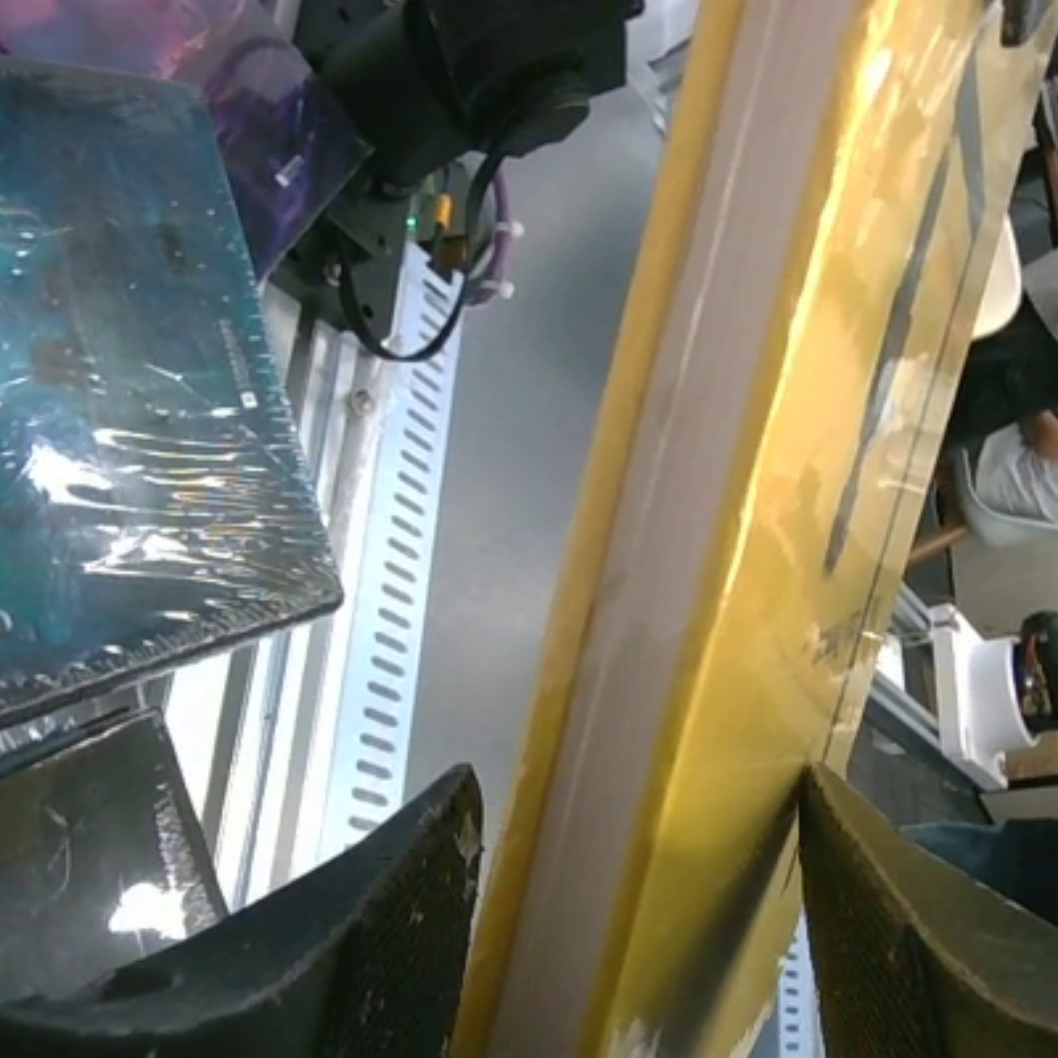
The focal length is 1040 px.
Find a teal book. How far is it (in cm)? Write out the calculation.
Pixel: (51, 501)
Opposite edges: (62, 67), (62, 702)
Span in pixels = 702 - 67 = 635 px
Actual span ≈ 15.8 cm
Distance = focal length × actual span / span in pixels = 1040 × 15.8 / 635 = 25.9 cm
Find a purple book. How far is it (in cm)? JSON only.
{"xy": [292, 144], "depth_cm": 37.5}
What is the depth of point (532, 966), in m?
0.10
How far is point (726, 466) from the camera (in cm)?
9.5
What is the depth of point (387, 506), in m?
0.45
